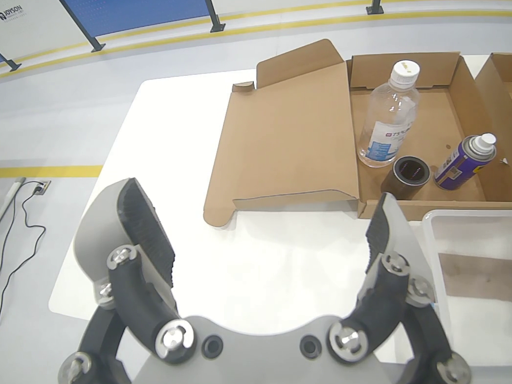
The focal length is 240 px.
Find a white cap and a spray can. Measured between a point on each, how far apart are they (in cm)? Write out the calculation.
White cap: pixel (406, 71), depth ≈ 27.1 cm
Spray can: pixel (475, 150), depth ≈ 29.6 cm
Offset in the image plane ≈ 14.3 cm
Depth offset = 29.6 - 27.1 = 2.5 cm
Total distance = √(offset in the image plane² + depth offset²) = √(14.3² + 2.5²) = 14.5 cm
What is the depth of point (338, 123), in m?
0.406
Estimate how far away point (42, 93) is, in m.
2.313
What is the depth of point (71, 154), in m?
1.753
